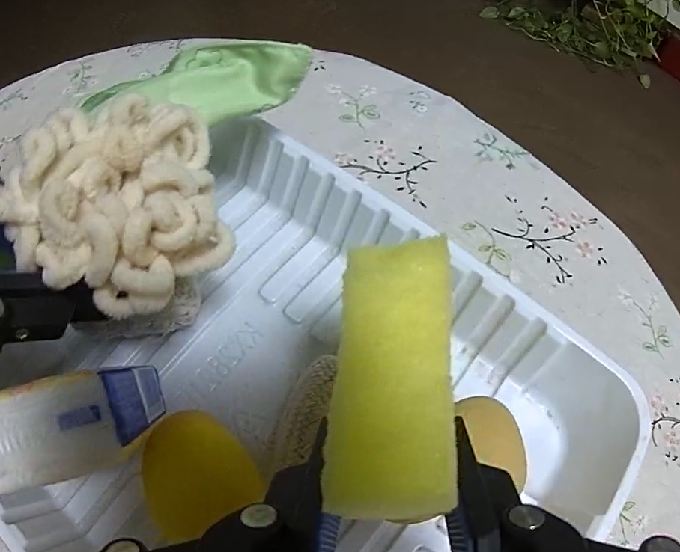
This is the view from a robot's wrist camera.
camera proximity the spot at pixel (594,317) vs the spot at pixel (269,519): The spot at pixel (269,519)
the spot at pixel (38,138) camera depth: 105mm
the spot at pixel (228,278) z distance from camera: 193mm
the spot at pixel (517,240) or the spot at pixel (257,67) farther away: The spot at pixel (517,240)
the spot at pixel (594,317) / the spot at pixel (38,138) distance: 231mm
real distance the spot at pixel (647,327) to the spot at pixel (517,240): 82mm
